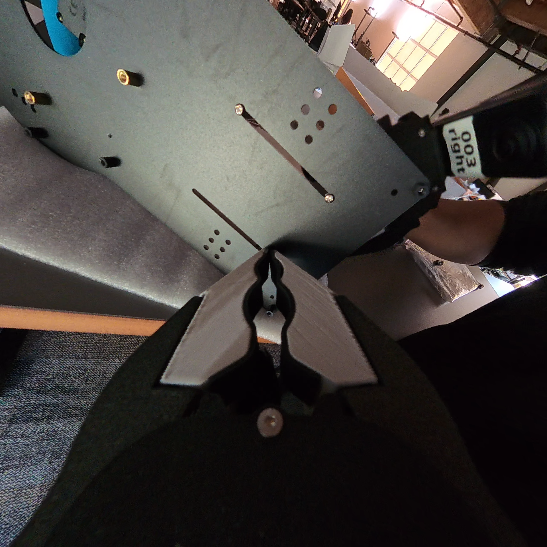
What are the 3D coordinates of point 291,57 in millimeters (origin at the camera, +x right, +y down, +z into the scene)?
(8, -94, 100)

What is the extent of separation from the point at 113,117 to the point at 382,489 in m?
0.205

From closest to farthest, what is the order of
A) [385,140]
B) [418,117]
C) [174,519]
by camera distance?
1. [174,519]
2. [385,140]
3. [418,117]

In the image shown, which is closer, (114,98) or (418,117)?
(114,98)

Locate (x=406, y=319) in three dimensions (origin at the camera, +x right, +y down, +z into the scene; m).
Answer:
(0.164, 0.057, 0.285)

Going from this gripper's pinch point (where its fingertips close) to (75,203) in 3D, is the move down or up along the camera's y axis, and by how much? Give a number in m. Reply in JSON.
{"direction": "up", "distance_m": 0.032}

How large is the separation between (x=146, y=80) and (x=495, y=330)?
1.048 ft

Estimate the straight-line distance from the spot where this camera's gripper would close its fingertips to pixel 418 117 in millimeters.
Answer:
146

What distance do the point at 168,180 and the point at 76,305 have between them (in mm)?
92

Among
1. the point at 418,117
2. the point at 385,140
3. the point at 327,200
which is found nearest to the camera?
the point at 385,140

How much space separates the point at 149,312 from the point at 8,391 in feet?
3.795

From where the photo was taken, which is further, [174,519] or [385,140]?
[385,140]

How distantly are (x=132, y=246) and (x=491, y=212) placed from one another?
39.0cm

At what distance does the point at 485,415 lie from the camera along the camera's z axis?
158 millimetres

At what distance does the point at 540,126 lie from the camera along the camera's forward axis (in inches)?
4.19

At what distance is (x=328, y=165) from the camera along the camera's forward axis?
0.121m

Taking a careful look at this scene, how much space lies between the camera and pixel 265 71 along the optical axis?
10.5 cm

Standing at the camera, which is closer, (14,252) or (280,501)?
(280,501)

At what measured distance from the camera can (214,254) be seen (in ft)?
0.572

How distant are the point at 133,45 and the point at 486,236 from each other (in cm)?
38.1

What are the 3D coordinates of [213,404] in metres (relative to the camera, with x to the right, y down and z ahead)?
(-0.015, 0.033, 0.058)

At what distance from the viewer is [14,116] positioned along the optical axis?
0.509 feet

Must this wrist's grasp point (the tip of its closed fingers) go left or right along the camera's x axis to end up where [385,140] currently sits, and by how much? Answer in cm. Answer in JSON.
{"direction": "right", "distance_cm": 5.3}

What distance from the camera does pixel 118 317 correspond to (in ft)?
0.431

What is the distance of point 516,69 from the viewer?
4.990m

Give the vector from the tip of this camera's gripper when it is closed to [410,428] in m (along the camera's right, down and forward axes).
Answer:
(0.032, 0.051, -0.099)

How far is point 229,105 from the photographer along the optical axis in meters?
0.118
